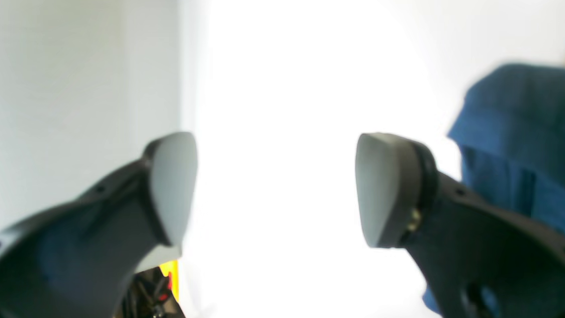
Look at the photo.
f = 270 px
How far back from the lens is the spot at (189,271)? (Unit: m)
0.676
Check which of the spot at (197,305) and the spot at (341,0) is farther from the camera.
spot at (197,305)
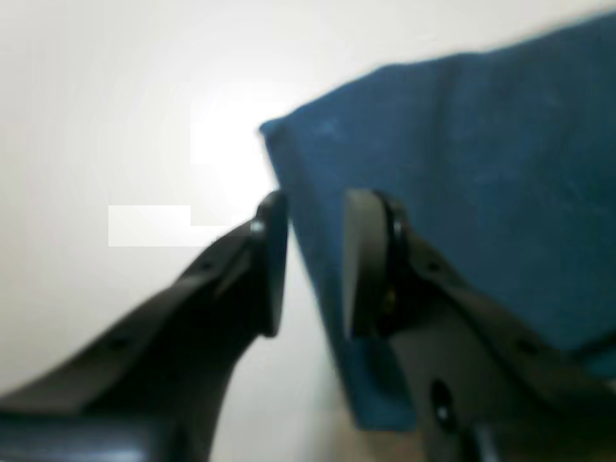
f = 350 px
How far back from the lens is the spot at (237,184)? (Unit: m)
0.187
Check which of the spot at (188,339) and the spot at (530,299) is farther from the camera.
spot at (530,299)
